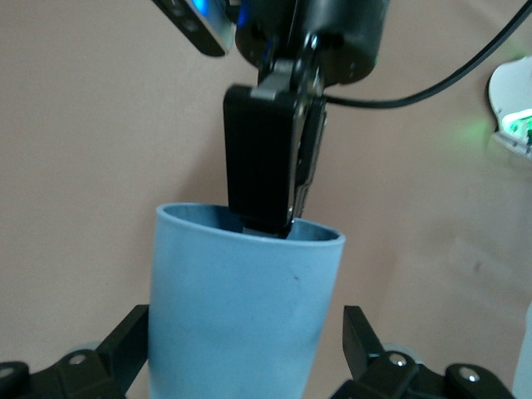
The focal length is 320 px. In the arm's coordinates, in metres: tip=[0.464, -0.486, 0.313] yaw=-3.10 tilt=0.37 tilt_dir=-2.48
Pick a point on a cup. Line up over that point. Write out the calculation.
Cup: at (238, 302)
Where the gripper would land: (248, 324)
Gap right in the picture ~ -0.016 m
Gap up in the picture ~ 0.021 m
Picture right, in the arm's axes = (cos(yaw), sin(yaw)) = (cos(-3.10), sin(-3.10)) = (-0.999, -0.042)
Picture up, in the arm's axes = (-sin(yaw), cos(yaw)) = (0.042, -0.999)
Move = gap right * picture right + gap up * picture up = -0.016 * (-0.999, -0.042) + 0.021 * (0.042, -0.999) = (0.017, -0.020) m
Goal = tip + move = (0.464, -0.486) + (0.017, -0.020) = (0.481, -0.506) m
Distance to move = sqrt(0.017**2 + (-0.020)**2) = 0.026 m
Lined up before moving (within 0.02 m)? 0.026 >= 0.02, so no
